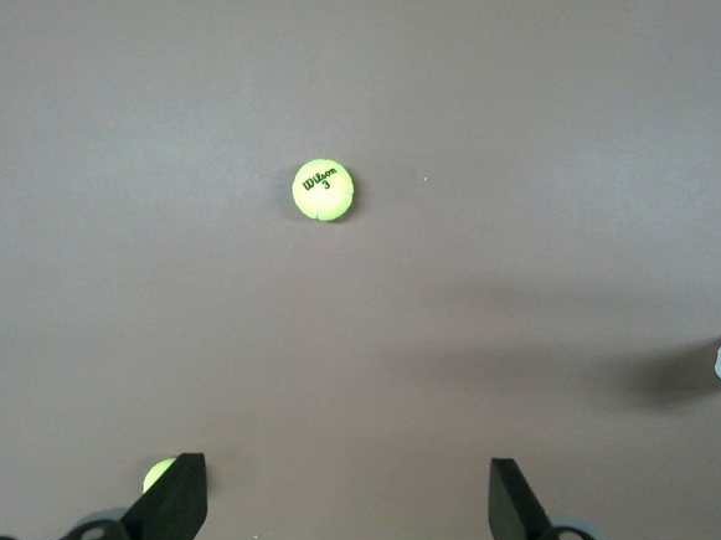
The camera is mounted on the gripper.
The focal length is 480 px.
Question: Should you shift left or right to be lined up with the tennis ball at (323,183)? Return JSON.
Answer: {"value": "left"}

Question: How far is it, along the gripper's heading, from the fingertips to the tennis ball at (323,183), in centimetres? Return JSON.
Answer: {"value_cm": 37.3}

